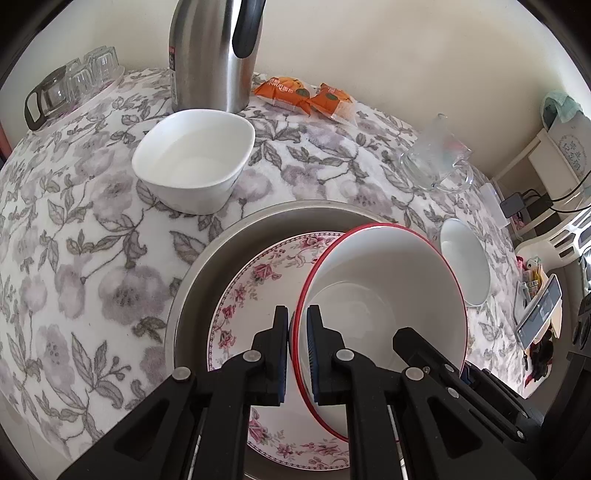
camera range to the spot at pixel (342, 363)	3 inches.
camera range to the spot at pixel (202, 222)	8 inches.
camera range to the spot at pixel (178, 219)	8 inches.
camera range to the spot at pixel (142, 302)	7 inches.
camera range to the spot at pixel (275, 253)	6 inches.
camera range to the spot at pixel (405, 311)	6 inches.
